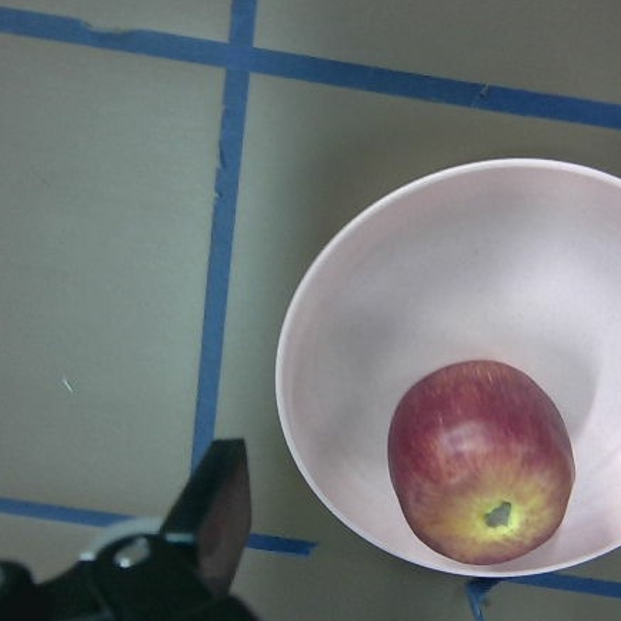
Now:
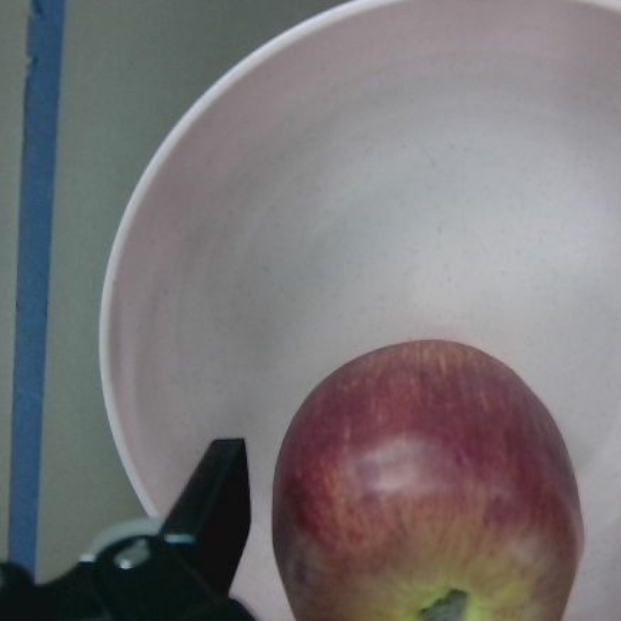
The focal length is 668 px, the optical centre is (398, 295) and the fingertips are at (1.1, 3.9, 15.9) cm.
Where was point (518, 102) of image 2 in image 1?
[529, 216]
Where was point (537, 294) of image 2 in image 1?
[542, 328]
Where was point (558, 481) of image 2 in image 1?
[560, 441]
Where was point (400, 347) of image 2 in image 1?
[460, 366]
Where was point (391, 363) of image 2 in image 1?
[458, 378]
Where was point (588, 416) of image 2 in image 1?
[577, 401]
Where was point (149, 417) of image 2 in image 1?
[299, 414]
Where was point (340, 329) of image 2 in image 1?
[417, 354]
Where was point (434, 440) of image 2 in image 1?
[492, 422]
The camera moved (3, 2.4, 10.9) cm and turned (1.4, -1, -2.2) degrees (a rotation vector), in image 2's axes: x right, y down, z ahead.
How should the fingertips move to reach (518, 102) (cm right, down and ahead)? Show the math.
Same point in image 1: (529, 216)
Lens distortion: small
With the camera's turn undone = (529, 216) rotated by (-1.4, 1, 2.2) degrees = (543, 238)
Parallax in y = 238 − 102 = 136 px
Pixels from centre = 238 − 295 = -57 px
Depth = (focal length × move down − pixels from centre × move ahead) ÷ parallax = (668 × 2.4 − (-57) × 10.9) ÷ 136 = (1603.2 − (-621.3)) ÷ 136 = 2224.5 ÷ 136 = 16.4 cm
Right of the camera = (x − centre x) × depth ÷ focal length = (518 − 398) × 16.4 ÷ 668 = 2.9 cm
Down from the camera = (y − centre y) × depth ÷ focal length = (102 − 295) × 16.4 ÷ 668 = -4.7 cm
Offset = (right, down, depth) − fingertips = (2.9, -4.7, 16.4) − (1.1, 3.9, 15.9) = (1.8, -8.6, 0.5) cm
Would the fingertips close on that exact spot? no
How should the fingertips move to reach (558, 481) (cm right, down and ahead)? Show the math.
Same point in image 1: (560, 441)
Lens distortion: small, but there's too little parallax to triangulate reliably
Depth by eye ≈ 14.8 cm
Right of the camera = (x − centre x) × depth ÷ focal length = (558 − 398) × 14.8 ÷ 668 = 3.5 cm
Down from the camera = (y − centre y) × depth ÷ focal length = (481 − 295) × 14.8 ÷ 668 = 4.1 cm
Offset = (right, down, depth) − fingertips = (3.5, 4.1, 14.8) − (1.1, 3.9, 15.9) = (2.4, 0.2, -1.1) cm
Would the fingertips close on that exact spot? maybe
